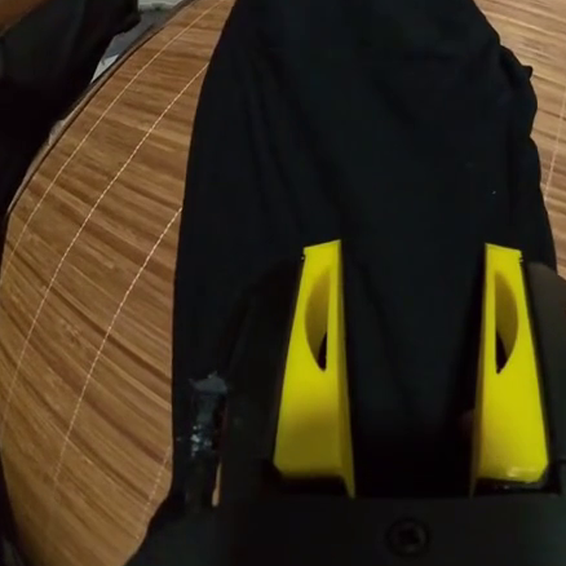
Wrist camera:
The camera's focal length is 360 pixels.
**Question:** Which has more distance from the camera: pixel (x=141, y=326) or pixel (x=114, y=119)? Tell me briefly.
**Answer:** For pixel (x=114, y=119) versus pixel (x=141, y=326), the deeper object is pixel (x=114, y=119).

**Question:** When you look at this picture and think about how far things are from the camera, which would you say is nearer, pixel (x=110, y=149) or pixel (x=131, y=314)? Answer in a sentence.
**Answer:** The nearer to the camera, of pixel (x=110, y=149) and pixel (x=131, y=314), is pixel (x=131, y=314).

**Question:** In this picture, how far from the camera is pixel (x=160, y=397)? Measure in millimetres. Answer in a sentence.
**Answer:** The distance from the camera to pixel (x=160, y=397) comes out to 331 mm.

